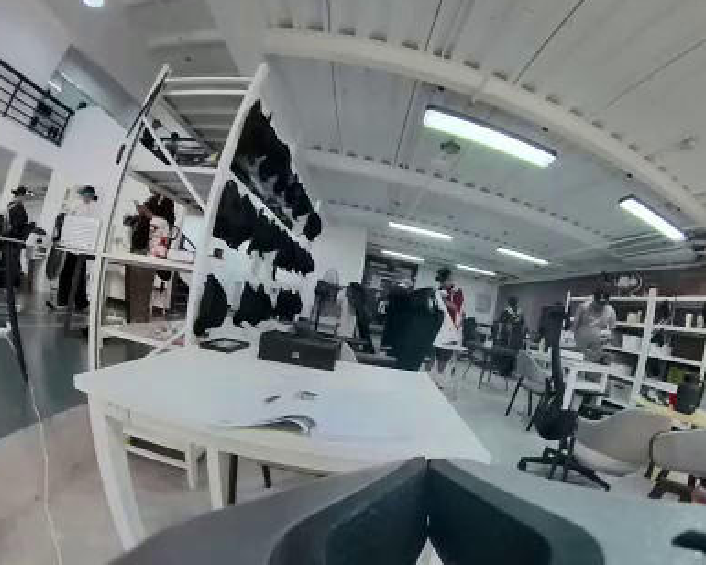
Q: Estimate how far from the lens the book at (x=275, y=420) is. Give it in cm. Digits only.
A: 39.3
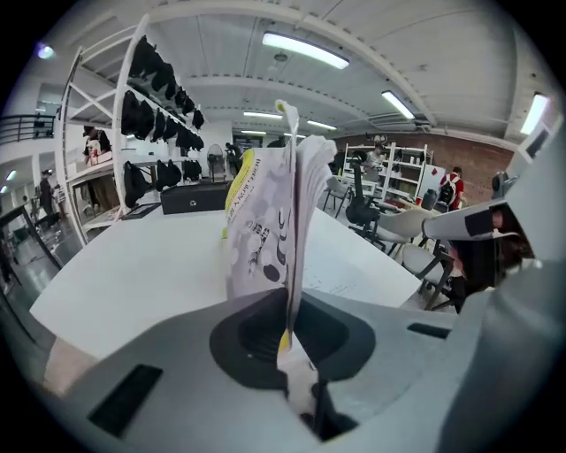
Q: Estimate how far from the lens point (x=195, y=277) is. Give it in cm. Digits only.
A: 16.8
